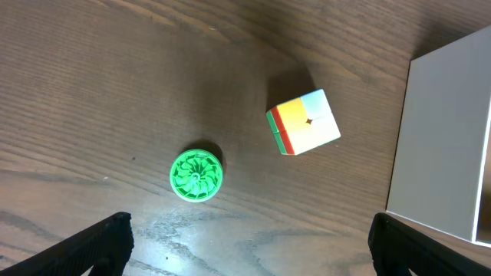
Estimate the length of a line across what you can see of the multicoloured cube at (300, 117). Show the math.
Actual size ≈ 4.8 cm
Edge pixels: (293, 99), (312, 148)
Size in the image = √((312 - 293)² + (148 - 99)²) = 53 px
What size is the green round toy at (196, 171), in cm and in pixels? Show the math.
Actual size ≈ 5.0 cm
Edge pixels: (196, 149), (196, 202)
Size in the image = 202 - 149 = 53 px
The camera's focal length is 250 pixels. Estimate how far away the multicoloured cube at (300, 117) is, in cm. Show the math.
Distance = focal length × actual size / size in the image = 250 × 4.8 / 53 = 22.6 cm
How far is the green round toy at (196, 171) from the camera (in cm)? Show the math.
Distance = focal length × actual size / size in the image = 250 × 5.0 / 53 = 23.6 cm
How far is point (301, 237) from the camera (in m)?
0.28
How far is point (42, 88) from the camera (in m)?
0.25
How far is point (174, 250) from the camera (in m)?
0.26
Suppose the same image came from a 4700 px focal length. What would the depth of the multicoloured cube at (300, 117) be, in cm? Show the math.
Distance = focal length × actual size / size in the image = 4700 × 4.8 / 53 = 425.7 cm
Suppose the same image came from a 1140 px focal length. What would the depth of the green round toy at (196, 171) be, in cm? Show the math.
Distance = focal length × actual size / size in the image = 1140 × 5.0 / 53 = 107.5 cm
